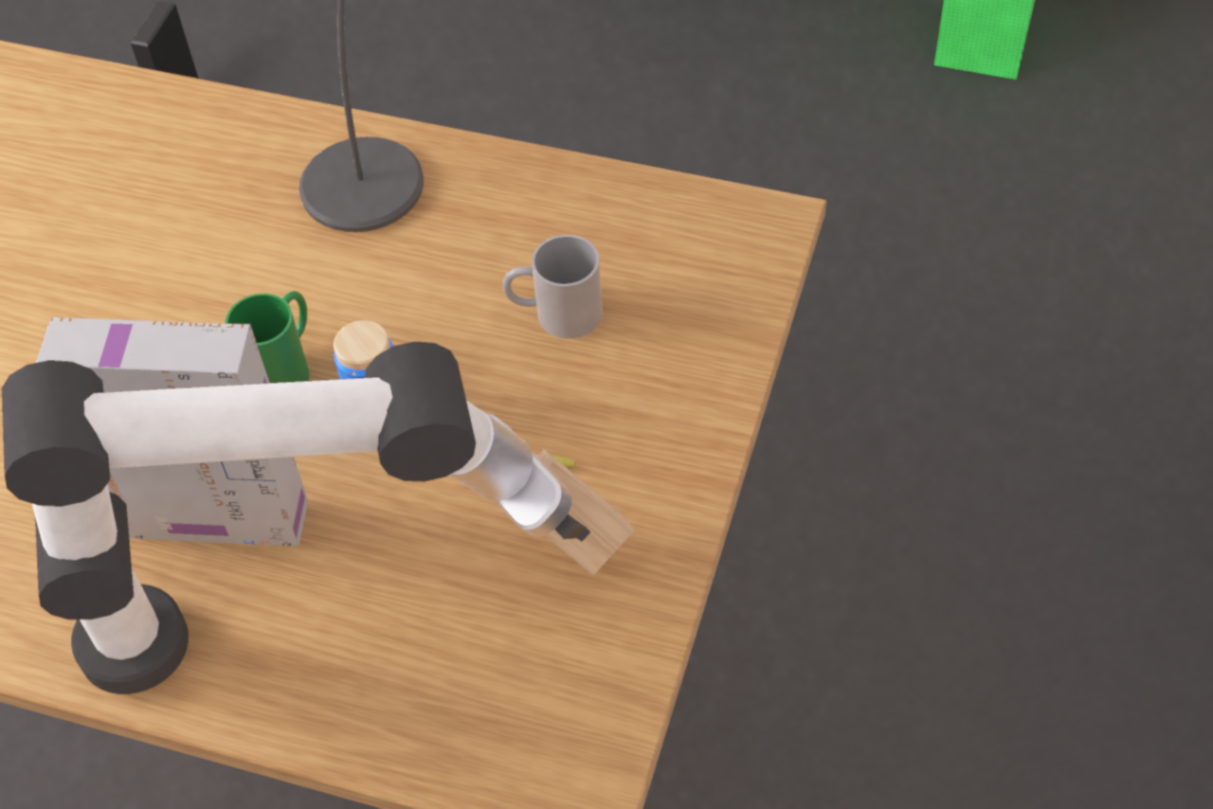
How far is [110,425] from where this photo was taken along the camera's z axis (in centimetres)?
148.6

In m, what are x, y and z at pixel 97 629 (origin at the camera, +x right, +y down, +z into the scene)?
(-0.500, 0.221, 1.713)

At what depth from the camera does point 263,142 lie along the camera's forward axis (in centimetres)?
223.0

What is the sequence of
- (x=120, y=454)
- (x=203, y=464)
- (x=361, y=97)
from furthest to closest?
(x=361, y=97) → (x=203, y=464) → (x=120, y=454)

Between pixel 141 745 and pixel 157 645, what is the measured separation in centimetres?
97.1

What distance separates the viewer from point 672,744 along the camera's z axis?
263.0cm

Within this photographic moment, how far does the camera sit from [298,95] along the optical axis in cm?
348.3

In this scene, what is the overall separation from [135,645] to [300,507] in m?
0.231

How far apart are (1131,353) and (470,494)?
5.096 ft

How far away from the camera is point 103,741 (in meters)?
2.671

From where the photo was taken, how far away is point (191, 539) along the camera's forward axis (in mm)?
1877

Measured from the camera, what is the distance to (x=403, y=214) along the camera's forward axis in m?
2.136

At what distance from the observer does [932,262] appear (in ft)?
10.375

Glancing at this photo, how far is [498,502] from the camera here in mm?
1685

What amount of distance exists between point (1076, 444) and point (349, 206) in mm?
1386

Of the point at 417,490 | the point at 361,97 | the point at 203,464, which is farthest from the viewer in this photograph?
the point at 361,97

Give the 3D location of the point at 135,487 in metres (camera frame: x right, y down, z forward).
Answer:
(-0.486, 0.086, 1.799)

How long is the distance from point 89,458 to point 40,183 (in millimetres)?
850

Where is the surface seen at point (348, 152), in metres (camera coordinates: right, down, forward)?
(-0.324, -0.317, 2.189)

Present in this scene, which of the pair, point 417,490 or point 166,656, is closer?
point 166,656

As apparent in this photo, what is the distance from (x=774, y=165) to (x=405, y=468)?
74.82 inches

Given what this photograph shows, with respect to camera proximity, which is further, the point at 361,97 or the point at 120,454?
the point at 361,97
